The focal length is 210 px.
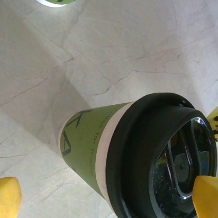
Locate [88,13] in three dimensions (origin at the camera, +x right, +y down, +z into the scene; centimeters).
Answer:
(-2.3, -10.5, 22.8)

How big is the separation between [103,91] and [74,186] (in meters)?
0.108

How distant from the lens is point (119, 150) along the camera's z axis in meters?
0.113

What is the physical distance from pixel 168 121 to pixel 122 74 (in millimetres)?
154

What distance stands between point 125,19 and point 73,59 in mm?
90

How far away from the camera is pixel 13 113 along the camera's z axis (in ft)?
0.611

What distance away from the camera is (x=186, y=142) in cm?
12.6

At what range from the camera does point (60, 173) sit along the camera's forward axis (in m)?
0.212

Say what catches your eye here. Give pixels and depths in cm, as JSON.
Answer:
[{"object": "cup", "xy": [89, 140], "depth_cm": 14.0}]

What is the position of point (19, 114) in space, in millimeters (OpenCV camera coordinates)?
(-82, 5, 189)

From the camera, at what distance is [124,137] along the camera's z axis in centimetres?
11.4

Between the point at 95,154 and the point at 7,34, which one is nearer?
the point at 95,154

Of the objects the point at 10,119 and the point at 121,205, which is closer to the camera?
the point at 121,205

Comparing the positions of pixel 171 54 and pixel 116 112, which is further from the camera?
pixel 171 54

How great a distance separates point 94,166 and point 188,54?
270 mm

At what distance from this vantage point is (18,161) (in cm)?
18.9

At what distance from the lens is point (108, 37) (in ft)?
0.799

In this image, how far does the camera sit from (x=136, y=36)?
0.268 metres
